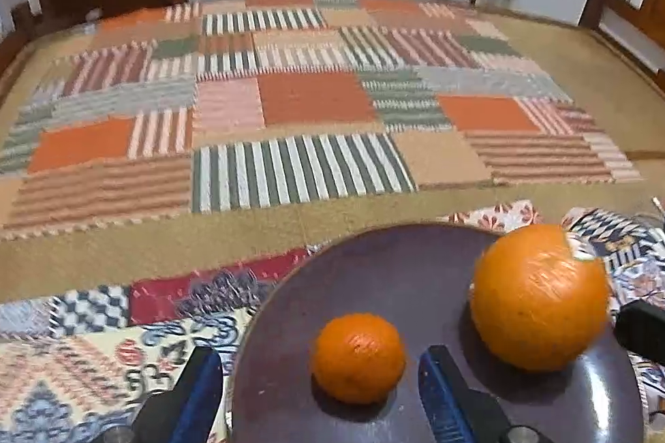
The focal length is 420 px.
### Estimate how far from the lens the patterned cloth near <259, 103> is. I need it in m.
0.642 m, roughly.

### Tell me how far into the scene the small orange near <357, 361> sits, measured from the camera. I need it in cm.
It's 14.8 cm away.

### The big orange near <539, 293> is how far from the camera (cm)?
Roughly 15.1 cm from the viewpoint.

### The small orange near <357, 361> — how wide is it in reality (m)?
Somewhere near 0.035 m.

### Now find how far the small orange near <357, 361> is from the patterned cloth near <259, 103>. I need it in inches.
Approximately 22.7 in.

